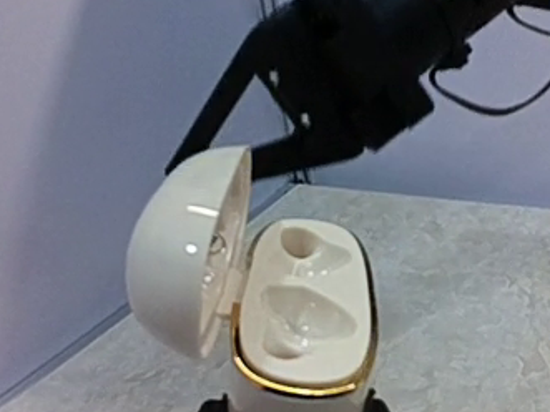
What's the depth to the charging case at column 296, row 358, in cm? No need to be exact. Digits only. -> 8
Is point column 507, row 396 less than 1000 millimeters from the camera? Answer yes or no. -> Yes.
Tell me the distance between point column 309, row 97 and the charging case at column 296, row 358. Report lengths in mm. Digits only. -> 156
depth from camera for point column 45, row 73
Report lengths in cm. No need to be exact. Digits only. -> 65
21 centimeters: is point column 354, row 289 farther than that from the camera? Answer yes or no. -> No.
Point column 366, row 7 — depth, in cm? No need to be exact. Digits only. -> 20
